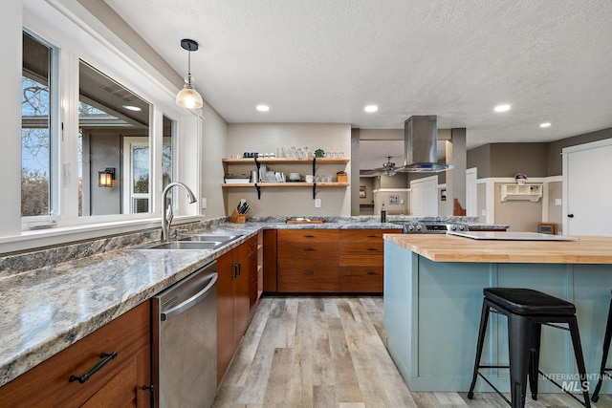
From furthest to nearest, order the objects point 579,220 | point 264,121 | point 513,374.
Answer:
point 579,220 → point 264,121 → point 513,374

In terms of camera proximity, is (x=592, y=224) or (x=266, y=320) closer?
(x=266, y=320)

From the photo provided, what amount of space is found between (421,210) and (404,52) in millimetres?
6775

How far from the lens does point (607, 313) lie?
163cm

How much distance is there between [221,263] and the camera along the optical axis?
1.68 meters

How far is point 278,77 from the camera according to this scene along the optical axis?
2.62m

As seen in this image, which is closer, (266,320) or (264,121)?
(266,320)

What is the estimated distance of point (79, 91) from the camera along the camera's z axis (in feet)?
5.51

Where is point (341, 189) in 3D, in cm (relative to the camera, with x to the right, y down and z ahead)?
(52, -21, 409)

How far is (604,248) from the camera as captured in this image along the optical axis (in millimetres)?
1562

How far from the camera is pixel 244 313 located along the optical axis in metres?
2.26

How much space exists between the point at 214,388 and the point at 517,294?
1.63 meters

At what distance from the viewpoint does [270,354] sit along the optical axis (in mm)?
2092

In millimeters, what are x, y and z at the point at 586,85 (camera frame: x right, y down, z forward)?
(2750, -1162, 2775)

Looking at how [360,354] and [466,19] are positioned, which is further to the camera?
[360,354]

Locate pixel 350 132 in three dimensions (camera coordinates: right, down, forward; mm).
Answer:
(647, -1044, 4121)

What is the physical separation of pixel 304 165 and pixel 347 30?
227 cm

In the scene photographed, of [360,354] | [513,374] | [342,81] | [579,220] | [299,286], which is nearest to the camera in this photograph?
[513,374]

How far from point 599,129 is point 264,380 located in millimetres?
5914

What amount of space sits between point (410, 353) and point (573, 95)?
331 centimetres

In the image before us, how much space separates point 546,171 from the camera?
17.6 ft

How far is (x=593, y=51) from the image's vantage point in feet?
7.07

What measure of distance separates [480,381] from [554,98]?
3147mm
